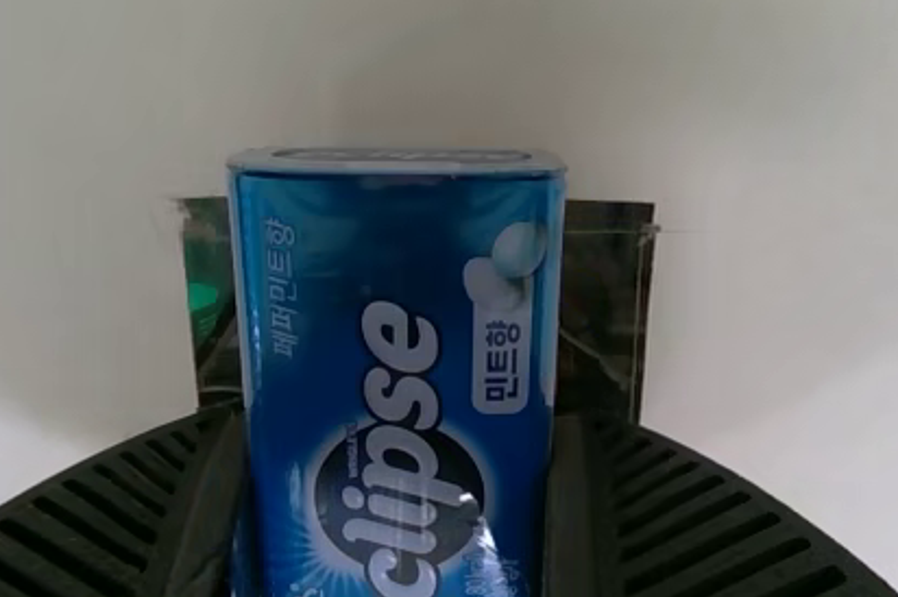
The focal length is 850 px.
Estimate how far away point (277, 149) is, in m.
0.115
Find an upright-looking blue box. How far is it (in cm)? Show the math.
Position in the image: (399, 273)
Opposite edges: (249, 430), (550, 430)
Size in the image = 550 - 249 = 301 px
Real size ≈ 3.8 cm
Distance = focal length * real size / size in the image = 850 * 3.8 / 301 = 10.7 cm
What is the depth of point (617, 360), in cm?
13.3
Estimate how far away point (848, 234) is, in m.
0.129
